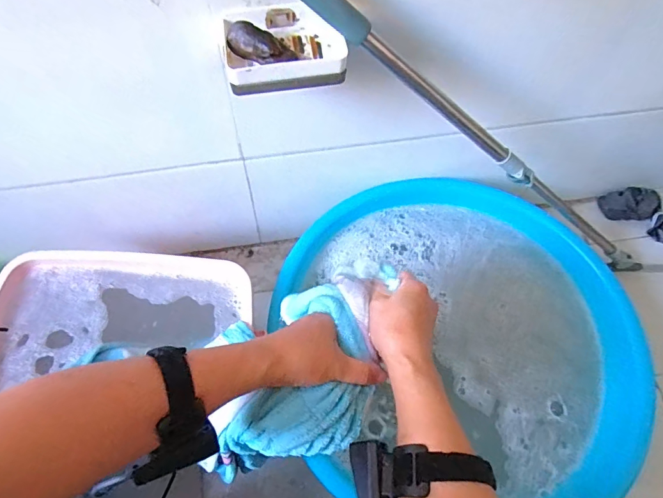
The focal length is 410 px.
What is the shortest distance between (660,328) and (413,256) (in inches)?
21.05

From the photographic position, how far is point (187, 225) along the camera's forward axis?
0.837m

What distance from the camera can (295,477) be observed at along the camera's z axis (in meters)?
0.735

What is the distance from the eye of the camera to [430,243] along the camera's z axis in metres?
0.804

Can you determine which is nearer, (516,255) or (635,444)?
(635,444)

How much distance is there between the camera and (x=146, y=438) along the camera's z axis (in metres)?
0.274

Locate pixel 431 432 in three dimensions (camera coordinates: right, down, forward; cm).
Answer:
(7.7, 14.1, 31.7)

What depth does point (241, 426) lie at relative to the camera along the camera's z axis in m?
0.392

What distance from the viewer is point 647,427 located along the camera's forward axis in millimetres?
619

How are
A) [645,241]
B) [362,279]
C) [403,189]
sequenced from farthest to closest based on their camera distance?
1. [645,241]
2. [403,189]
3. [362,279]

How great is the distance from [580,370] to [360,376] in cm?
52.4

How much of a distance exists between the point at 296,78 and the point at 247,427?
14.70 inches

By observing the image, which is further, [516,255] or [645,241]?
[645,241]

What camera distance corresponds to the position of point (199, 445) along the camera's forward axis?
1.102ft

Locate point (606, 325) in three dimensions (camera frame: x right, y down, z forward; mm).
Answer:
(468, 131, 724)

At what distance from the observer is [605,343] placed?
0.720 metres

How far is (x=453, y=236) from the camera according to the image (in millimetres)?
813

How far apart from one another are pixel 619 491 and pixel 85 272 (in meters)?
0.875

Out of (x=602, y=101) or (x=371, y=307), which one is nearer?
(x=371, y=307)

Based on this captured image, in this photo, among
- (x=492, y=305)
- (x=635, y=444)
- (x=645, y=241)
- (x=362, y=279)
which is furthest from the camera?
(x=645, y=241)

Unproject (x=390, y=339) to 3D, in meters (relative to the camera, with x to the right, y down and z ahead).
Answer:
(0.054, 0.083, 0.379)

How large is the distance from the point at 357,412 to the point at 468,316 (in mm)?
427

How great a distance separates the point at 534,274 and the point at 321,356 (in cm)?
57.5
